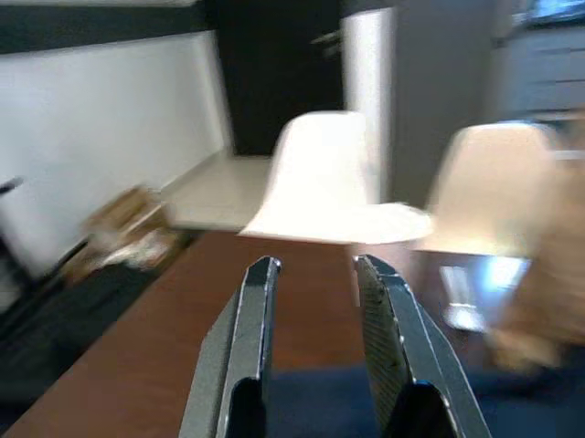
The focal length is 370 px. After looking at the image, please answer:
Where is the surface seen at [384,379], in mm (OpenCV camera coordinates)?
(19, 35, 80)

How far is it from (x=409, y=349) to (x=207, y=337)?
0.136 feet

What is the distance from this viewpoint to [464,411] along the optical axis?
6.4 centimetres

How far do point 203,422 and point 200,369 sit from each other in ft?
0.036

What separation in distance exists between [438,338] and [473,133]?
99.1 centimetres

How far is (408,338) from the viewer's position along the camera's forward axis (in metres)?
0.075

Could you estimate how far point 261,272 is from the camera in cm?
9.6

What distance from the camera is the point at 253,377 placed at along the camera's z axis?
2.66 inches

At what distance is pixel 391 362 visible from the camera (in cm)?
7.6

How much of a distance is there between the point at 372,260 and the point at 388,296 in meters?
0.020

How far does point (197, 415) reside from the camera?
6.4cm

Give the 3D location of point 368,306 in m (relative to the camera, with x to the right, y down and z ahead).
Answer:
(0.018, 0.023, 0.096)

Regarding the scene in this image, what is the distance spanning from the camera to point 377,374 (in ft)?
0.278

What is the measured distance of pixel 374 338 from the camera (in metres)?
0.089

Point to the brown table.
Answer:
(182, 320)
